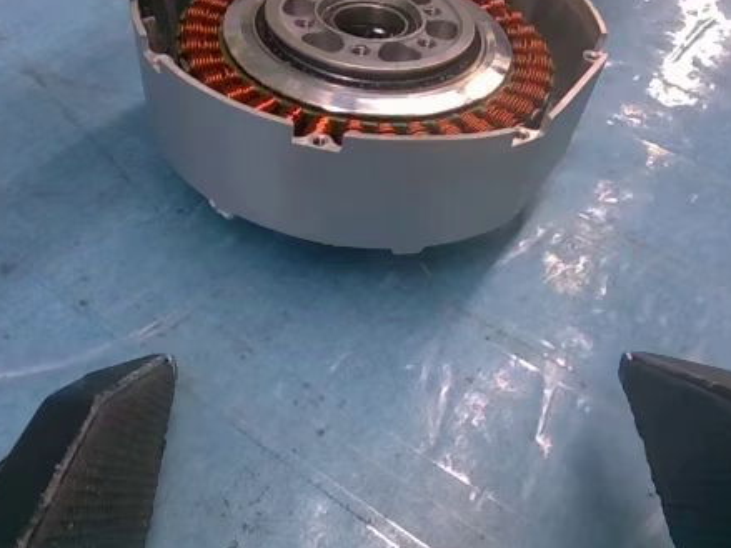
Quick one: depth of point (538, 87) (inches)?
Approximately 5.3 inches
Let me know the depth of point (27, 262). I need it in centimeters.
Approximately 12.3 centimeters
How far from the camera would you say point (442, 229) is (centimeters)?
Approximately 12.1 centimeters
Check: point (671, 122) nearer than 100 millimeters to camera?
No
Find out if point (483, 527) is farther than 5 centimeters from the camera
Yes
